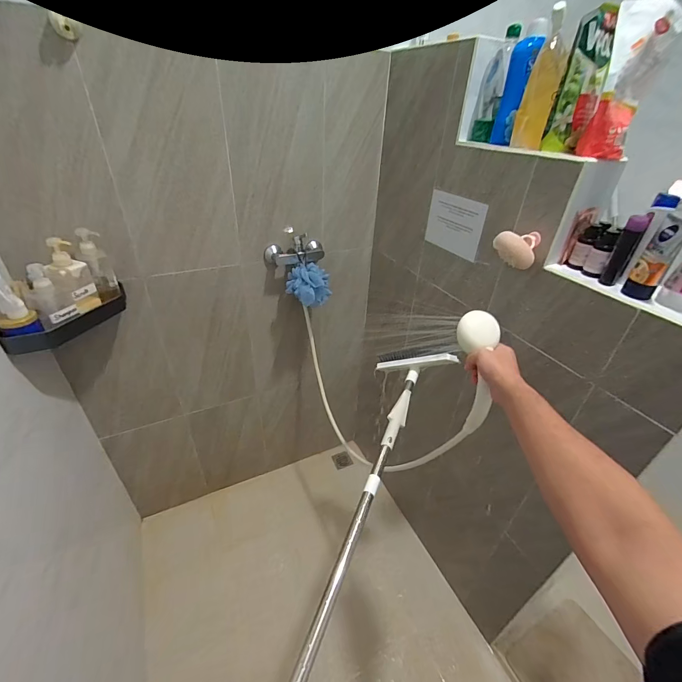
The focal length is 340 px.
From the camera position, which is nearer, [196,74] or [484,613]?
[196,74]

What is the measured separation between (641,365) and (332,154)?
964 mm

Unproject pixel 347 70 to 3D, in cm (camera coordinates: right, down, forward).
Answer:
(1.8, -76.2, 96.6)

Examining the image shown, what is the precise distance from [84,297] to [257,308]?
1.698 ft

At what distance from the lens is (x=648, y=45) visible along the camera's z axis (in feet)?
1.890

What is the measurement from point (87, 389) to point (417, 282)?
1115mm

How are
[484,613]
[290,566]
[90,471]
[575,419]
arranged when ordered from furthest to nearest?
[290,566], [484,613], [90,471], [575,419]

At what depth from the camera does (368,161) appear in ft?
3.716

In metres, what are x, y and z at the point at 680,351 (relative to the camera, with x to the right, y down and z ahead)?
(0.550, 0.017, 0.555)

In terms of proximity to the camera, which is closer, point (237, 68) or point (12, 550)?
point (12, 550)

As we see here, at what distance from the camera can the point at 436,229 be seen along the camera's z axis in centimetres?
100.2

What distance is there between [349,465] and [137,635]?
0.994 m

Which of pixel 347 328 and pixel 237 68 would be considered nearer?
pixel 237 68

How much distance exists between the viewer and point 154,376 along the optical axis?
3.922 feet

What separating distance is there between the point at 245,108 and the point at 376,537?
1.594 meters

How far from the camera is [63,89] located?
28.91 inches

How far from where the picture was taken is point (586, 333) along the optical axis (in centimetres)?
68.7

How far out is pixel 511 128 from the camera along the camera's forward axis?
76.0cm

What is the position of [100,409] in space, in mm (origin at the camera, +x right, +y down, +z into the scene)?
(-812, 231, 1155)

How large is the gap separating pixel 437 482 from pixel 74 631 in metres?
1.091

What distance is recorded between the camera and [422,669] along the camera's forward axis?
3.763 feet

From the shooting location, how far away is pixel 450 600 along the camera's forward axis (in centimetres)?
128.2

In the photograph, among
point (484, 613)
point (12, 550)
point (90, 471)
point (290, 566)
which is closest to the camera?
point (12, 550)
